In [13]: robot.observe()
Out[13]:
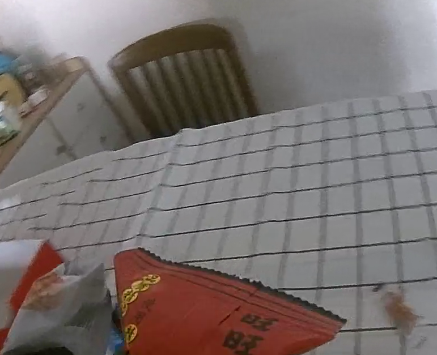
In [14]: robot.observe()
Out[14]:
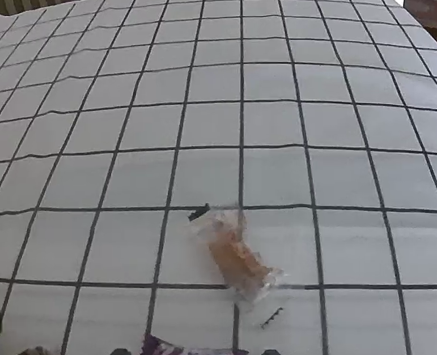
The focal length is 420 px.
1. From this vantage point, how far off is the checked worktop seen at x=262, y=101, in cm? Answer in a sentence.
The checked worktop seen at x=262, y=101 sits about 27.9 cm away.
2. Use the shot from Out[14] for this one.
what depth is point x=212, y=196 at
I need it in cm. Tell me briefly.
About 22.3 cm from the camera.
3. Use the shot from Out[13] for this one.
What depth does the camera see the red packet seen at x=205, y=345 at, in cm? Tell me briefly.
Depth: 10.7 cm.
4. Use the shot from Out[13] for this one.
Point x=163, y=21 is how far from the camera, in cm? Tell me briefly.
121.7 cm or so.
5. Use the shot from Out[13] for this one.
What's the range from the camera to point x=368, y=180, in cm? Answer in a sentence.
It's roughly 45.6 cm from the lens.
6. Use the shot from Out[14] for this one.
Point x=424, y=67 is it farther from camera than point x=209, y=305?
yes
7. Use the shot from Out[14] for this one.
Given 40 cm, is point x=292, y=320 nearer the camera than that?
yes
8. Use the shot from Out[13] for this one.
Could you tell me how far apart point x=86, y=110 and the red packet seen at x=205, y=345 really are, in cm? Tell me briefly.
127.5 cm
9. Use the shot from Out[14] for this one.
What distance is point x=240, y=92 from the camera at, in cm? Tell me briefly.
28.9 cm.
